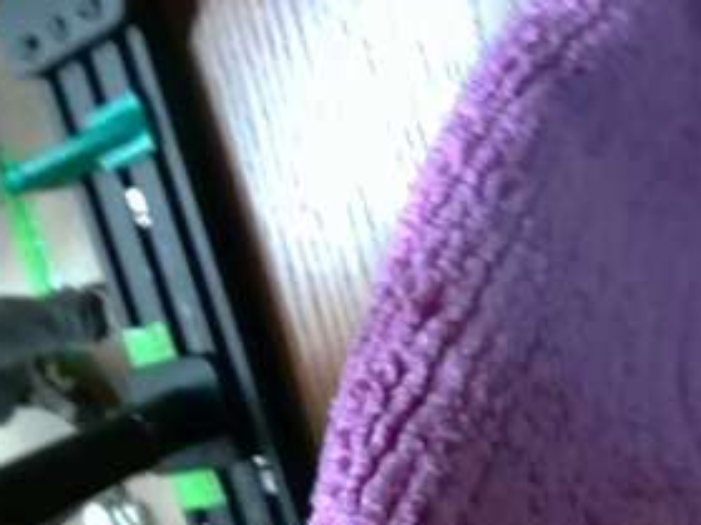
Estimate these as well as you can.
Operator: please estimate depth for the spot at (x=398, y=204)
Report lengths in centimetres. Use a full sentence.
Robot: The spot at (x=398, y=204) is at a depth of 29.3 cm.
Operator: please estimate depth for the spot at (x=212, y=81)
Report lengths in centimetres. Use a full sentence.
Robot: The spot at (x=212, y=81) is at a depth of 32.4 cm.
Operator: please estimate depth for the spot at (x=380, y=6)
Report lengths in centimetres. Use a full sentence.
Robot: The spot at (x=380, y=6) is at a depth of 28.5 cm.
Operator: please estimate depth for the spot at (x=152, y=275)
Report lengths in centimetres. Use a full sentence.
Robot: The spot at (x=152, y=275) is at a depth of 34.1 cm.
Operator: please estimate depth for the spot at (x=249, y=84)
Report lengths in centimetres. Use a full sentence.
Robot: The spot at (x=249, y=84) is at a depth of 31.6 cm.
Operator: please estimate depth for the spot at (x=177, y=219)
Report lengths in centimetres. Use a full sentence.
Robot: The spot at (x=177, y=219) is at a depth of 32.6 cm.
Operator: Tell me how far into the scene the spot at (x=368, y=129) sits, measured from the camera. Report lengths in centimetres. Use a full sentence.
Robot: In this image, the depth of the spot at (x=368, y=129) is roughly 29.5 cm.
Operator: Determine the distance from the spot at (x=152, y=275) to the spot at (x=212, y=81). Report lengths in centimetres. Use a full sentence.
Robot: The 3D distance between the spot at (x=152, y=275) and the spot at (x=212, y=81) comes to 8.3 cm.
